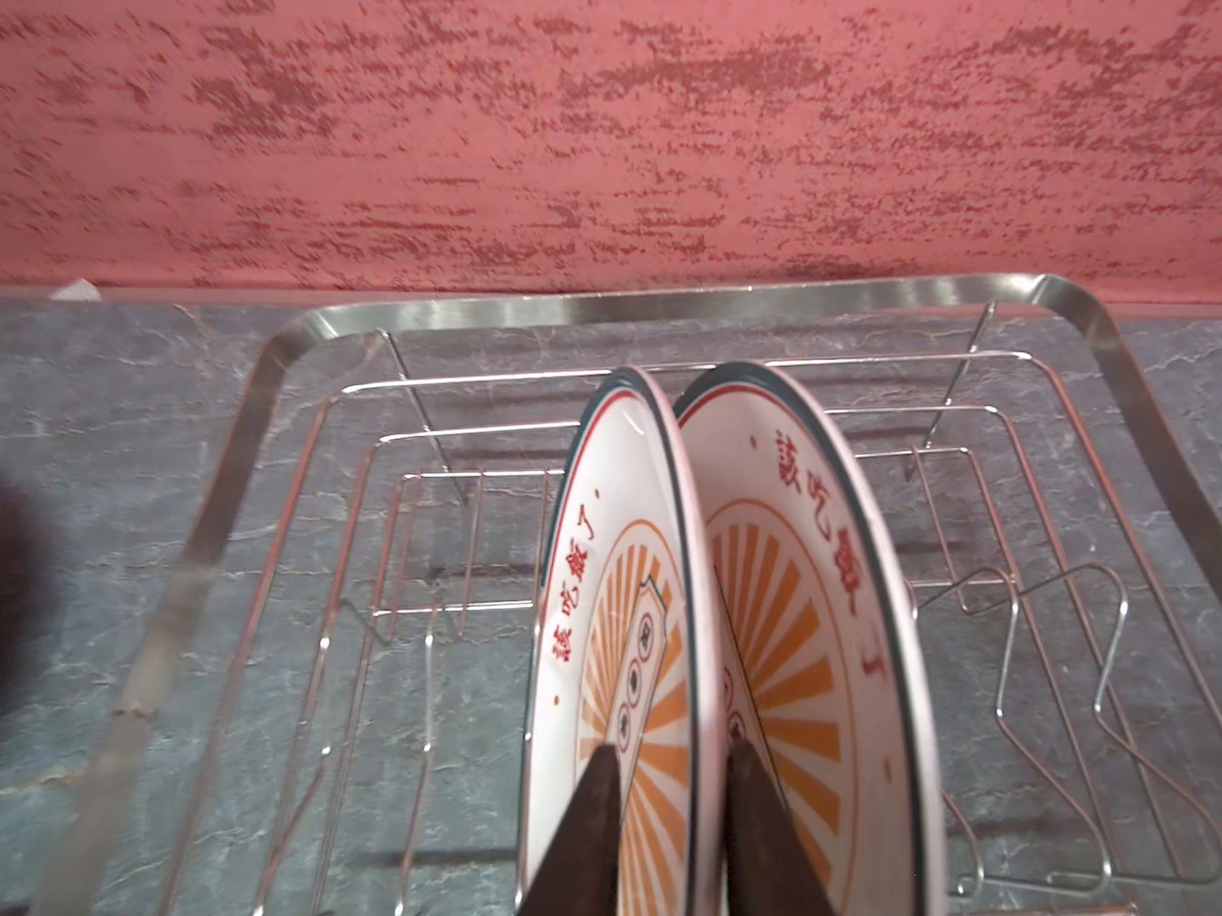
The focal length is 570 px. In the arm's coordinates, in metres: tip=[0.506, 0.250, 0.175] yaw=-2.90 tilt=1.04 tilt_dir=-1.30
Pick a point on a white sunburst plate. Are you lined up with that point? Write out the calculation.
White sunburst plate: pixel (822, 653)
Where the gripper would land, going straight down: (668, 799)
Gap right in the image ≈ 0.032 m
Gap up in the image ≈ 0.021 m
Image right, in the arm's axes = (cos(yaw), sin(yaw)) = (cos(-2.90), sin(-2.90)) = (-0.971, -0.239)
Image up, in the arm's axes = (-sin(yaw), cos(yaw)) = (0.239, -0.971)
Move = gap right * image right + gap up * image up = 0.032 * (-0.971, -0.239) + 0.021 * (0.239, -0.971) = (-0.026, -0.028) m
Goal = tip + move = (0.506, 0.250) + (-0.026, -0.028) = (0.480, 0.222) m
Length of the move = sqrt((-0.026)^2 + (-0.028)^2) = 0.038 m
Lined up (within 0.02 m)? 0.038 >= 0.02, so no
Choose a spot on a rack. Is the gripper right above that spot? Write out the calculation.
Rack: pixel (1122, 852)
Where the gripper would land, going straight down: (668, 799)
Gap right in the image ≈ 0.170 m
Gap up in the image ≈ -0.012 m
Image right, in the arm's axes = (cos(yaw), sin(yaw)) = (cos(-2.90), sin(-2.90)) = (-0.971, -0.239)
Image up, in the arm's axes = (-sin(yaw), cos(yaw)) = (0.239, -0.971)
Move = gap right * image right + gap up * image up = 0.170 * (-0.971, -0.239) + (-0.012) * (0.239, -0.971) = (-0.168, -0.029) m
Goal = tip + move = (0.506, 0.250) + (-0.168, -0.029) = (0.338, 0.221) m
Length of the move = sqrt((-0.168)^2 + (-0.029)^2) = 0.170 m
Lined up (within 0.02 m)? 0.170 >= 0.02, so no
